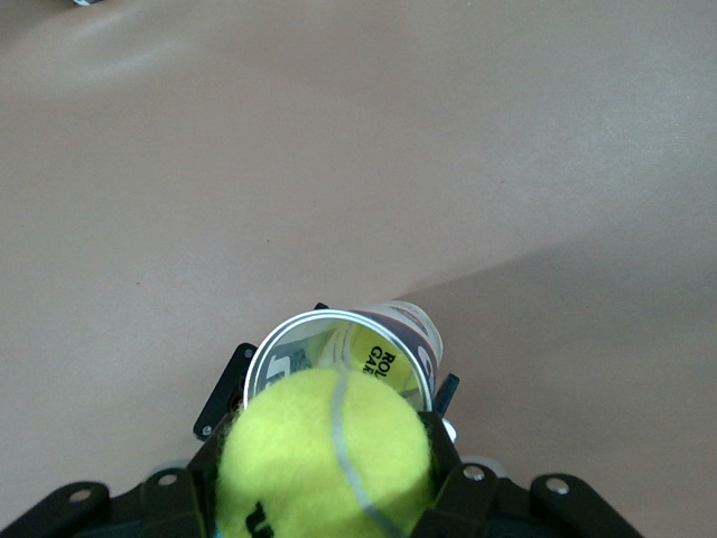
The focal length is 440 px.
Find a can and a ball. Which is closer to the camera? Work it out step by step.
Can: pixel (340, 344), depth ≈ 24.2 cm
Ball: pixel (325, 456), depth ≈ 12.0 cm
Depths: 12.0 < 24.2
Answer: ball
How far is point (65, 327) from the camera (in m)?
0.43
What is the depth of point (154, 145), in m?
0.40
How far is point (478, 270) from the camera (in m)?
0.35
